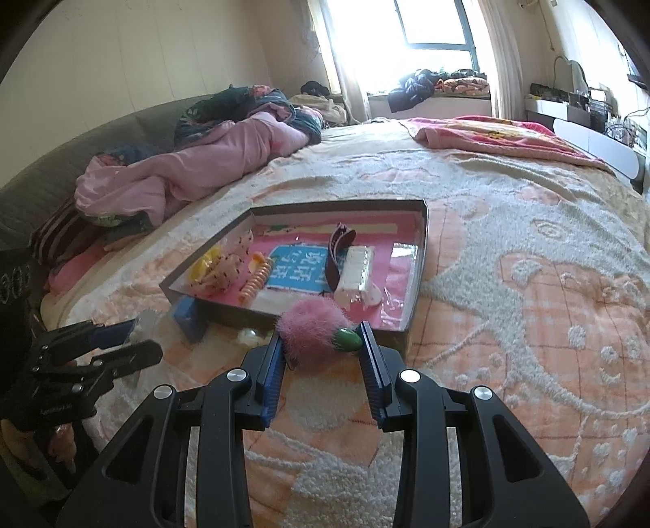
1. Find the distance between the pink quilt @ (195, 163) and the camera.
28.4 in
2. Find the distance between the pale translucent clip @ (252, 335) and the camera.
7.4 in
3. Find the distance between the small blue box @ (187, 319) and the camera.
8.6 in
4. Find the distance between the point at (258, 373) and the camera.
3.3 in
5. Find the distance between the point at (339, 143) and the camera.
40.9 in
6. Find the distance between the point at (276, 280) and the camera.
11.5 in
